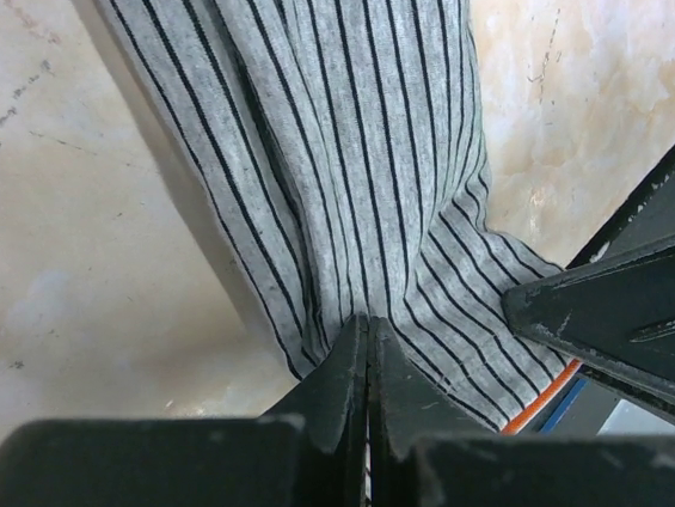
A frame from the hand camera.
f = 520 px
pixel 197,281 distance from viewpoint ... 122 millimeters
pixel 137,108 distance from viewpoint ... 105 millimeters
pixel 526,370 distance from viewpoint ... 158 millimeters
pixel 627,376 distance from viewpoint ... 139 millimeters
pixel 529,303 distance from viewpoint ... 153 millimeters
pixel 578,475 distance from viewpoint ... 34 millimeters
